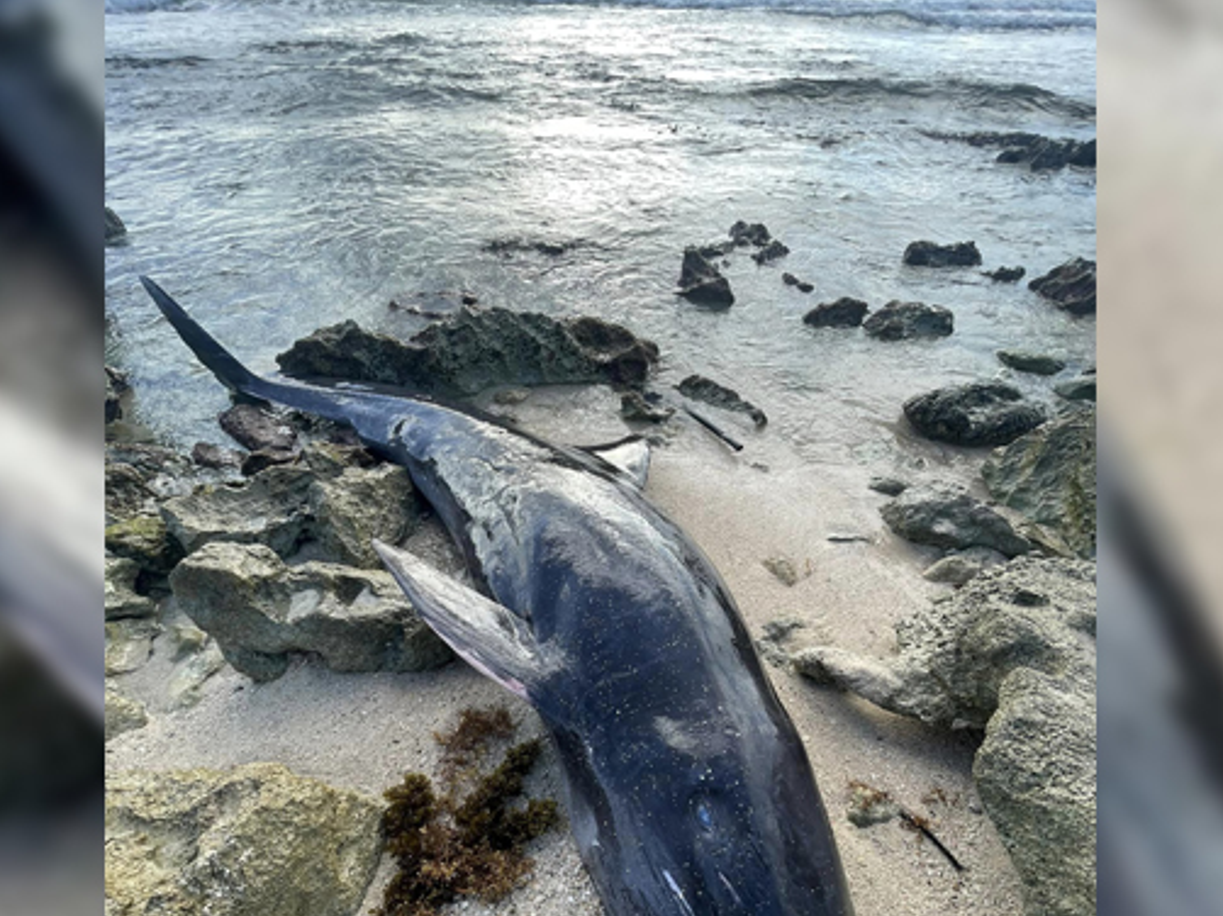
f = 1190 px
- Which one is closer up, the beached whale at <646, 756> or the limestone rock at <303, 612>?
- The beached whale
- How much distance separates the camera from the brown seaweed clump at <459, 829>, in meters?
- Around 2.28 meters
